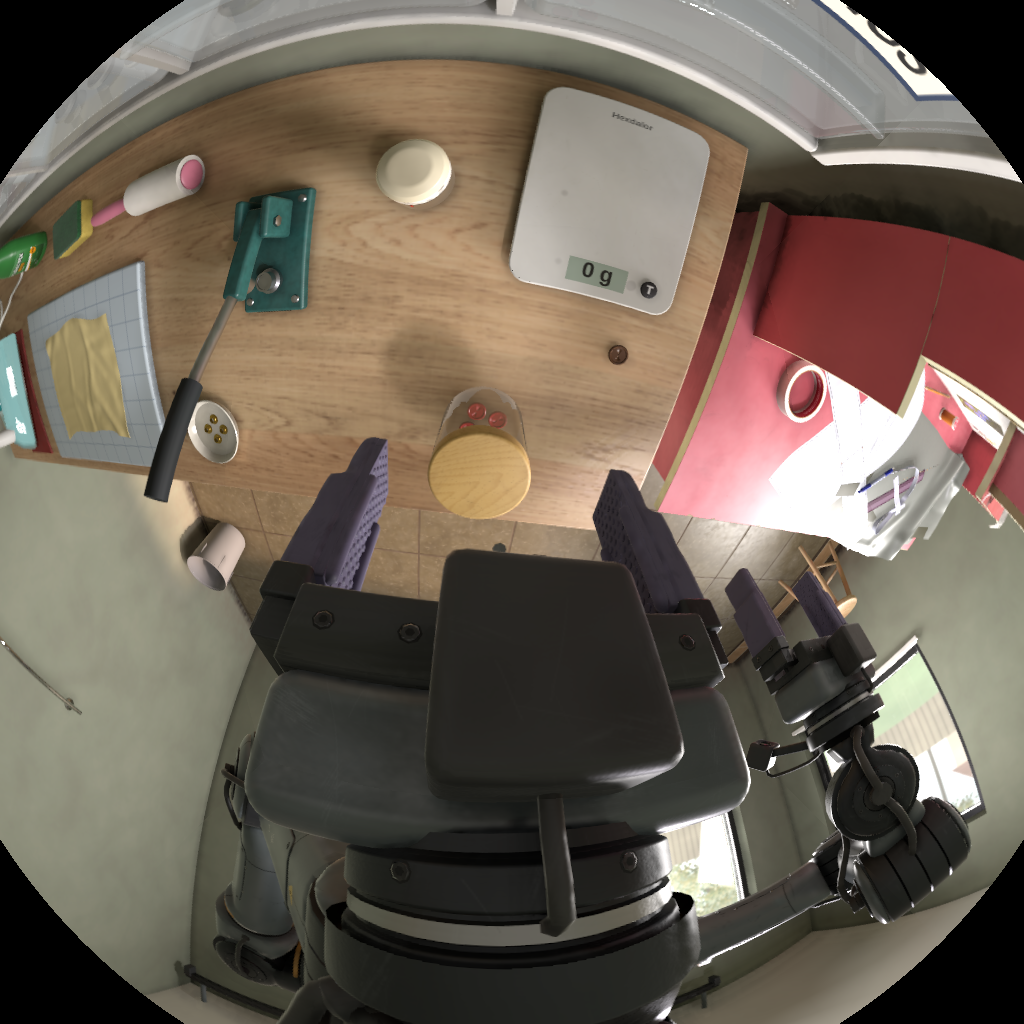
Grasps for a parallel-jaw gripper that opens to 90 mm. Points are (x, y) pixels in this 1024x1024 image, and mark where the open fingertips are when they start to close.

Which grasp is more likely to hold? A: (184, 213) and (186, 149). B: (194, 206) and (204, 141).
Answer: A

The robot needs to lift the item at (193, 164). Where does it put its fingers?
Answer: [[167, 220], [171, 154]]

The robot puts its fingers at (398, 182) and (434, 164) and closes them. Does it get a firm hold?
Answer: No

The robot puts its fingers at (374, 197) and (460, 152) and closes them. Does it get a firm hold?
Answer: Yes

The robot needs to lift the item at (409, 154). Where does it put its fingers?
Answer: [[382, 205], [455, 150]]

